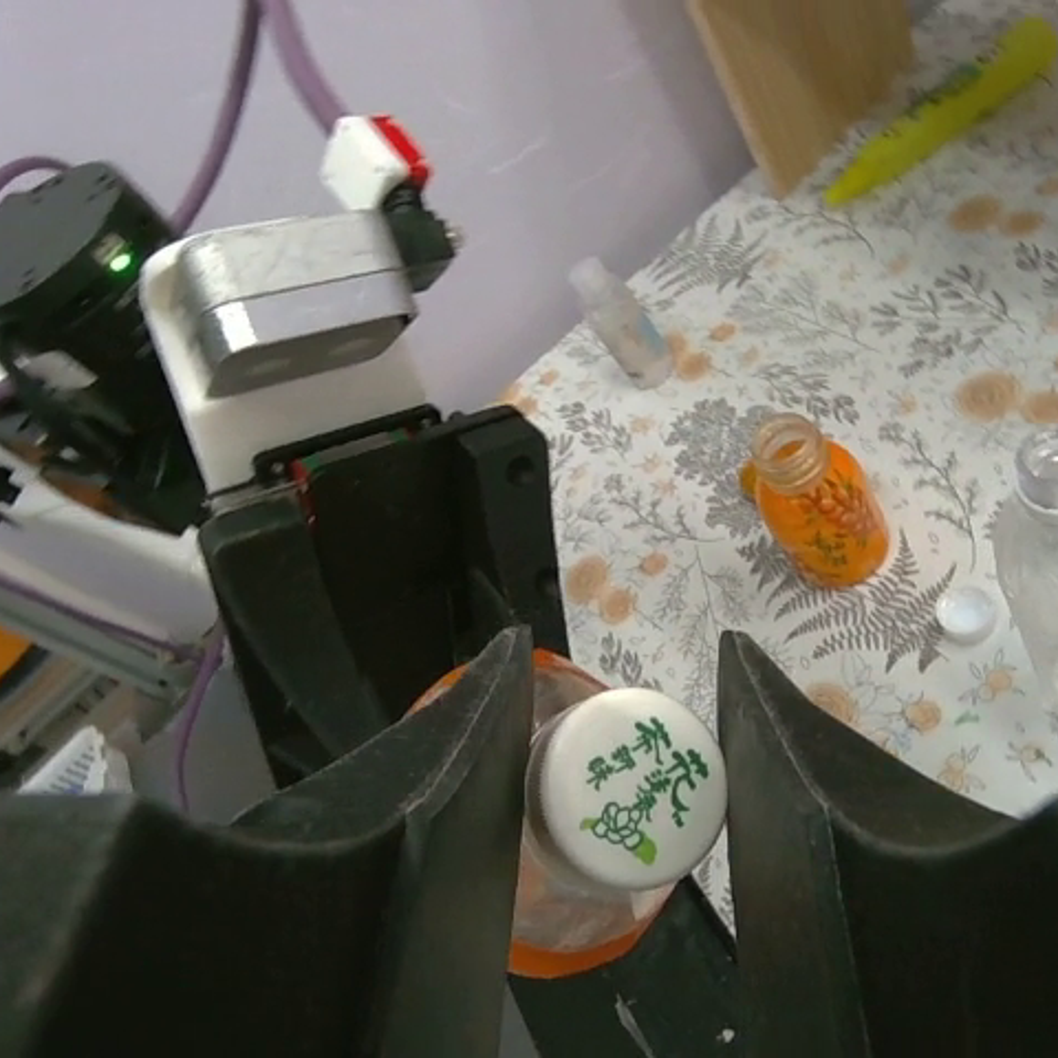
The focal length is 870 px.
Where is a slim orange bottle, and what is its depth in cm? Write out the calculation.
Position in the image: (821, 512)
Edge pixels: (768, 523), (865, 475)
Size in the image = √((865 − 768)² + (523 − 475)²) = 108 px
True size ≈ 6.1 cm
Distance from the camera = focal length × true size ÷ size in the image = 870 × 6.1 ÷ 108 = 49.1 cm
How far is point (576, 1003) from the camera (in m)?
0.476
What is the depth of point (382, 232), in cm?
17.7
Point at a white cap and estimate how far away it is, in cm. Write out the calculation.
Position in the image: (629, 792)
Edge pixels: (551, 730), (708, 848)
Size in the image = √((708 − 551)² + (848 − 730)²) = 196 px
True size ≈ 2.8 cm
Distance from the camera = focal length × true size ÷ size in the image = 870 × 2.8 ÷ 196 = 12.4 cm
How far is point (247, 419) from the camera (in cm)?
20.0
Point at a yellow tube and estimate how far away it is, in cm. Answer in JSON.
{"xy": [986, 82], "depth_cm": 68.8}
